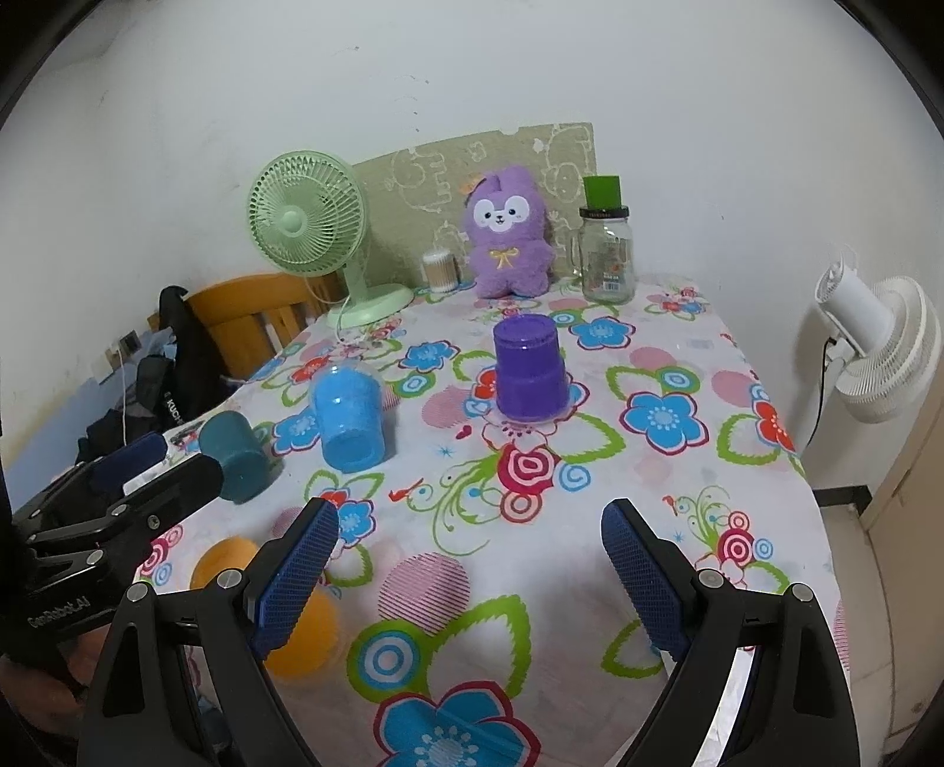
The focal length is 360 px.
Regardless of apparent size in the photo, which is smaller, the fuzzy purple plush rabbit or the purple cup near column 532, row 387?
The purple cup.
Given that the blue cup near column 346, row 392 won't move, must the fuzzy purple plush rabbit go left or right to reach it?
Left.
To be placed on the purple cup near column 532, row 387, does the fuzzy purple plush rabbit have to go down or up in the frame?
Down.
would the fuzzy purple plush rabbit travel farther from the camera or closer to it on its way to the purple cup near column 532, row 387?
Closer.
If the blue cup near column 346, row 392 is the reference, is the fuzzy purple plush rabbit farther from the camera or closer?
Farther.
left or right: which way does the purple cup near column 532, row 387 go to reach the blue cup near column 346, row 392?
Left.
